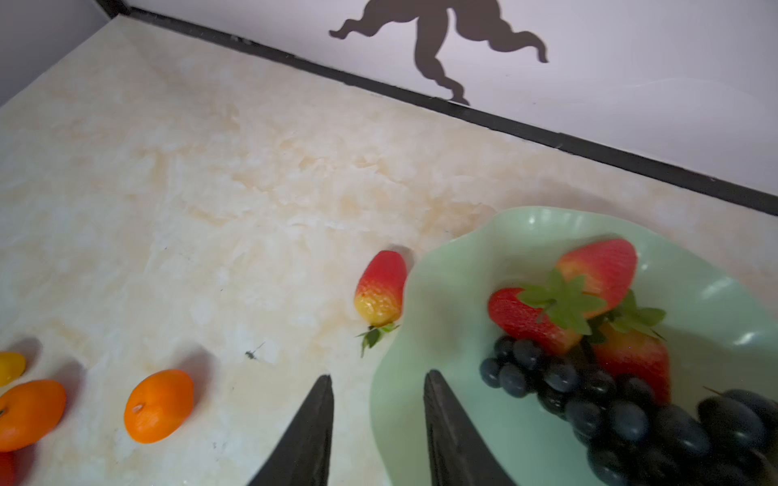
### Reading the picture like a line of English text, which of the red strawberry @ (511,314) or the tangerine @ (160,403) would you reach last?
the red strawberry

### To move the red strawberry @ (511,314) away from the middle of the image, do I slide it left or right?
right

